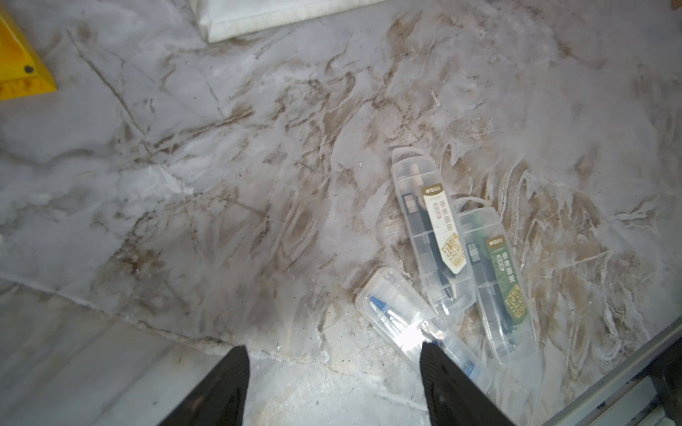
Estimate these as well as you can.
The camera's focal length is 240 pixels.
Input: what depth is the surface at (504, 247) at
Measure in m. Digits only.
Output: 0.214
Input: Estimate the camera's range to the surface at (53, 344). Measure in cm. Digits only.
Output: 14.9
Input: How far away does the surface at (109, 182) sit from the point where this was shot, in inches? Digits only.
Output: 6.7
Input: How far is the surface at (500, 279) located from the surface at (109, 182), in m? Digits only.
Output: 0.314
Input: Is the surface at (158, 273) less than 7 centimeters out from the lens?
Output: No
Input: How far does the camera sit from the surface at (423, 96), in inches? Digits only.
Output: 9.5
